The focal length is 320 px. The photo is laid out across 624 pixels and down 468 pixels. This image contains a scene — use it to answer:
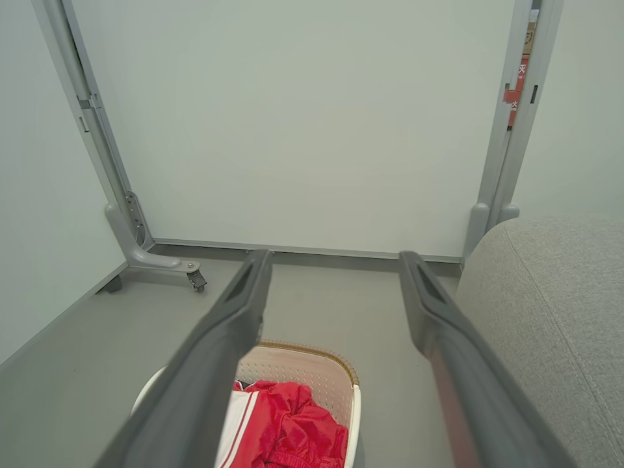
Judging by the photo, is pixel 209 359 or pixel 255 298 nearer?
pixel 209 359

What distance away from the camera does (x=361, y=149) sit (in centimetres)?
74.4

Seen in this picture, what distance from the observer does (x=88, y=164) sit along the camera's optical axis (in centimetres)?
76.4

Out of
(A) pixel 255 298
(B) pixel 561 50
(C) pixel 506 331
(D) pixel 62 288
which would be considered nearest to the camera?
(A) pixel 255 298

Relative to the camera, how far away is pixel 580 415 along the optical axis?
0.776 feet

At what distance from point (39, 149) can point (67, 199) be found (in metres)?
0.117

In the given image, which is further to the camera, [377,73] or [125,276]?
[125,276]

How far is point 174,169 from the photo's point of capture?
2.884 ft

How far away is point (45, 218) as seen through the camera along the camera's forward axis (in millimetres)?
676

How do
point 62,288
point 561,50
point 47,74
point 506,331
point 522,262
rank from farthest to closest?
point 62,288
point 47,74
point 561,50
point 522,262
point 506,331

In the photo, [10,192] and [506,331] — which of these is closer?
[506,331]

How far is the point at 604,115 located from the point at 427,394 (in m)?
0.653

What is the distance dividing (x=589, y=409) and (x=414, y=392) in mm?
394

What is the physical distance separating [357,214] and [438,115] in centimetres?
29.8

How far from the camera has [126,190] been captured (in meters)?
0.930

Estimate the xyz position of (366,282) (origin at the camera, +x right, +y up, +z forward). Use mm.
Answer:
(152, -135, 886)

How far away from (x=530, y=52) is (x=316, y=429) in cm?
77.6

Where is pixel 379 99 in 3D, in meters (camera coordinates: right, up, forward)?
(0.148, 0.293, 0.684)

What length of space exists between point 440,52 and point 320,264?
2.033ft

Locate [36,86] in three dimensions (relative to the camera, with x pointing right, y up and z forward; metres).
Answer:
(-0.554, 0.297, 0.633)

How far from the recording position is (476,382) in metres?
0.063

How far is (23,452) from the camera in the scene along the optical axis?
1.808 feet

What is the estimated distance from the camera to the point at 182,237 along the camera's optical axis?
99.2cm
